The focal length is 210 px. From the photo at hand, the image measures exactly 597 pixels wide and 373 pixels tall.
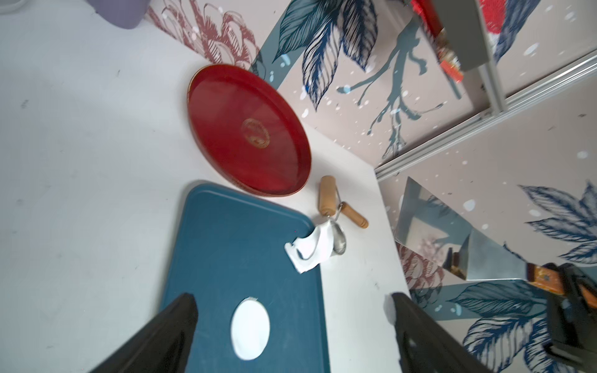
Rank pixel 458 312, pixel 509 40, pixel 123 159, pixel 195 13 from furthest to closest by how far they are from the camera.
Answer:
pixel 458 312
pixel 509 40
pixel 195 13
pixel 123 159

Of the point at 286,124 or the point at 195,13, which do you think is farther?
the point at 286,124

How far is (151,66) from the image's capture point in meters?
0.36

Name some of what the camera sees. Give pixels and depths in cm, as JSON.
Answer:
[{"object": "wrapper", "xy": [250, 328], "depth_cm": 28.7}]

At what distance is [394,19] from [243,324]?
0.61 m

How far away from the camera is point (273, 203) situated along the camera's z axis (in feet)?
1.34

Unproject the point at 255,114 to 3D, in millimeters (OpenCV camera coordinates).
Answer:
(-92, -149, 492)

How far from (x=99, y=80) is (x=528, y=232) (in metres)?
0.96

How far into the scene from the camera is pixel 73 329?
193 mm

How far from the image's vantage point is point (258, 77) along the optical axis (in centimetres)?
51.5

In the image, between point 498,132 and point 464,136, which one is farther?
point 464,136

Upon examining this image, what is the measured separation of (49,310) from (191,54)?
429 mm

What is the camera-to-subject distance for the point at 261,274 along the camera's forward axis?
33.5cm

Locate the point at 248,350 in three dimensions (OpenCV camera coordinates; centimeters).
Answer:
(-6.0, 20.7, 27.4)

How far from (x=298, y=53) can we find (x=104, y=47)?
0.36 m

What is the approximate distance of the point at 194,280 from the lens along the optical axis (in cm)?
26.8

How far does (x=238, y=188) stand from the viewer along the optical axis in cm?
37.6

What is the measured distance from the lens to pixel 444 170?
2.401 ft
